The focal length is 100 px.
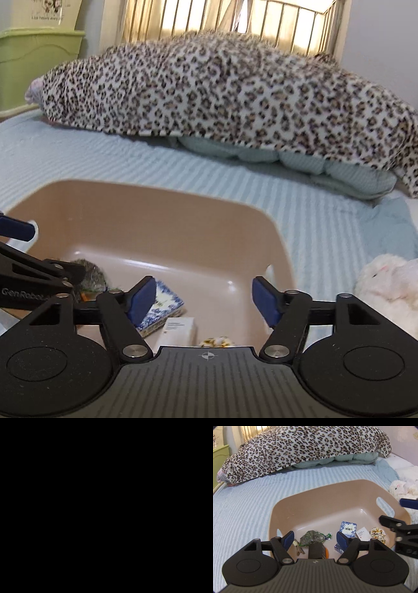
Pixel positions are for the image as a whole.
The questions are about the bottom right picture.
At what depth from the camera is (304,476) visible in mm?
526

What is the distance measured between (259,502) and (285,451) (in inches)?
13.94

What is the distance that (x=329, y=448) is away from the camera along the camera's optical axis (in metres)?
0.509

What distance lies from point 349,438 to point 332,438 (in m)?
0.116

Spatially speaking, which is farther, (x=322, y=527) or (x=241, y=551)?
(x=322, y=527)

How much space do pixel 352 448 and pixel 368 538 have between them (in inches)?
22.55

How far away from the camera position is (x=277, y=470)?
0.570 meters

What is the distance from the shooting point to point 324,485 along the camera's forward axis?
452 millimetres

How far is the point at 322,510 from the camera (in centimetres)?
28.6

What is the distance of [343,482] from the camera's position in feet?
0.814

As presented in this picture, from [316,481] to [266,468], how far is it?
1.243ft

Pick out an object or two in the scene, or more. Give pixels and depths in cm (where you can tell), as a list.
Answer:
- blue-and-white tissue pack [348,528]: 25.2 cm
- small blue packet [338,548]
- leopard-print blanket [302,449]: 49.9 cm
- beige plastic basin [328,493]: 25.5 cm
- floral scrunchie [377,534]: 22.4 cm
- small white box [363,533]: 23.6 cm

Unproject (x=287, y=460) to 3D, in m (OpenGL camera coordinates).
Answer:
(-0.185, 0.315, -0.540)

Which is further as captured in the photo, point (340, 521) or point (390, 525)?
point (340, 521)

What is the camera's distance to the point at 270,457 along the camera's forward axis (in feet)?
1.651

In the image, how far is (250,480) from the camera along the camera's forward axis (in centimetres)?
59.2

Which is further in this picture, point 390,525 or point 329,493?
point 329,493

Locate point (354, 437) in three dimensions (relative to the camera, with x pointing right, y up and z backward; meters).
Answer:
(0.258, 0.477, -0.457)
